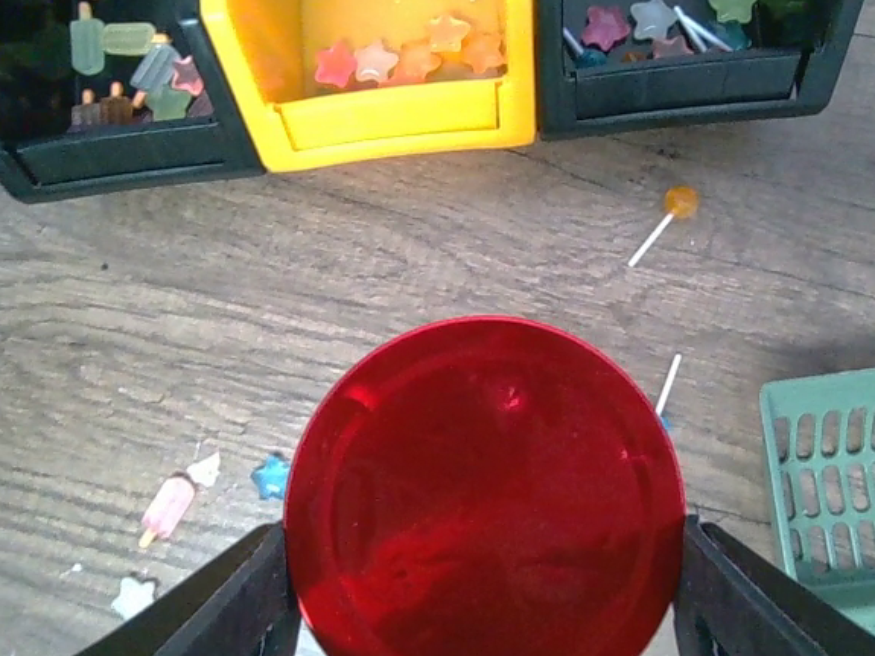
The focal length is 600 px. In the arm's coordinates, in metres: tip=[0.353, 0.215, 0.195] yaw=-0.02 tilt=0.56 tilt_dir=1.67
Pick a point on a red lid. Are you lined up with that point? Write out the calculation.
Red lid: at (487, 504)
Spot straight below the gripper: (486, 558)
Error right in the image ~ 0.001 m
Error up in the image ~ 0.009 m
Image right, in the arm's axes = (cos(yaw), sin(yaw)) = (cos(-0.02), sin(-0.02)) = (1.000, -0.020)
Image up, in the arm's axes = (-sin(yaw), cos(yaw)) = (0.020, 1.000)
Move = error right * image right + error up * image up = 0.001 * (1.000, -0.020) + 0.009 * (0.020, 1.000) = (0.001, 0.009) m
New position = tip + move = (0.353, 0.215) + (0.001, 0.009) = (0.354, 0.224) m
Length of the move = sqrt(0.001**2 + 0.009**2) = 0.009 m
Lined up (within 0.02 m)? 0.009 < 0.02, so yes
